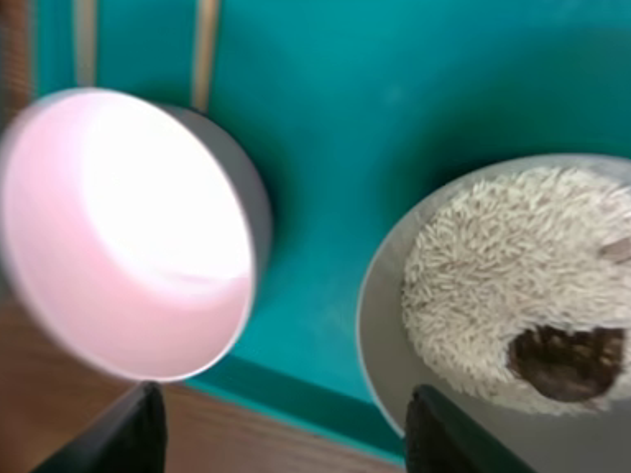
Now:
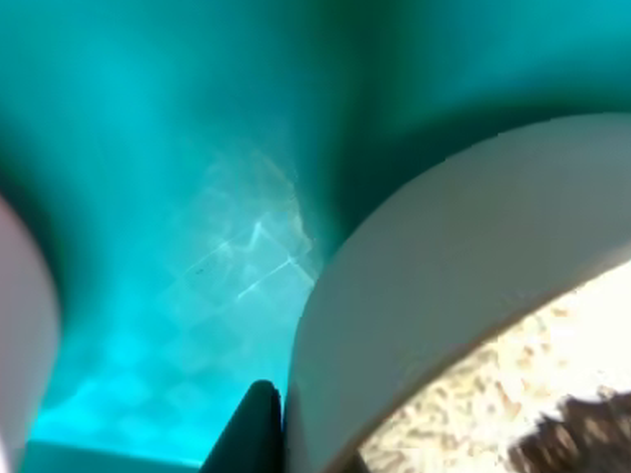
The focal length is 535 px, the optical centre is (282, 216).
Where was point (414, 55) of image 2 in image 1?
[514, 114]
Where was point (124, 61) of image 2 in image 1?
[344, 100]
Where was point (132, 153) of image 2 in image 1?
[335, 154]
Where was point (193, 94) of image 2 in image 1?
[380, 123]
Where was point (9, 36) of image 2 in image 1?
[283, 80]
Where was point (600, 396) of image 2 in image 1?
[609, 325]
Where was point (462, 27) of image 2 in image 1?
[543, 101]
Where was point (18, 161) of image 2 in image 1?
[266, 151]
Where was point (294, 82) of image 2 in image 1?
[441, 122]
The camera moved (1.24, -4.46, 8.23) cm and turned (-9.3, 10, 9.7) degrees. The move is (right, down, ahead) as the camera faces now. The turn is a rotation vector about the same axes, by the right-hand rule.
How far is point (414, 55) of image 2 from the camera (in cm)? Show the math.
In image 1: (514, 114)
Lens distortion: small
Corrected for the turn = (514, 114) rotated by (9.3, -10, -9.7) degrees = (391, -1)
Disparity in y = -1 - 55 = -56 px
Pixels from centre = -1 - 216 = -217 px
Depth = (focal length · move down - pixels from centre · move ahead) / disparity = (535 · (-4.46) - (-217) · 8.23) / (-56) = (-2386.1 - (-1785.91)) / (-56) = -600.19 / (-56) = 10.7 cm
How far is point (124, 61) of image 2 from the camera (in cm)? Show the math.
In image 1: (344, 100)
Lens distortion: small
Corrected for the turn = (344, 100) rotated by (9.3, -10, -9.7) degrees = (222, 4)
Disparity in x = 222 - 124 = 98 px
Pixels from centre = 222 - 282 = -60 px
Depth = (focal length · move right - pixels from centre · move ahead) / disparity = (535 · 1.24 - (-60) · 8.23) / 98 = (663.4 - (-493.8)) / 98 = 1157.2 / 98 = 11.8 cm
